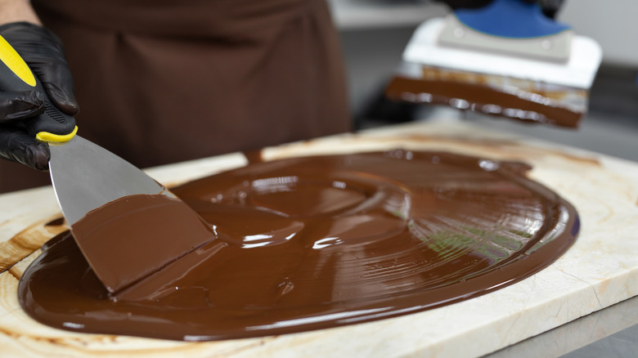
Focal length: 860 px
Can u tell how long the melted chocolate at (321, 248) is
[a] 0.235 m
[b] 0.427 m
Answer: b
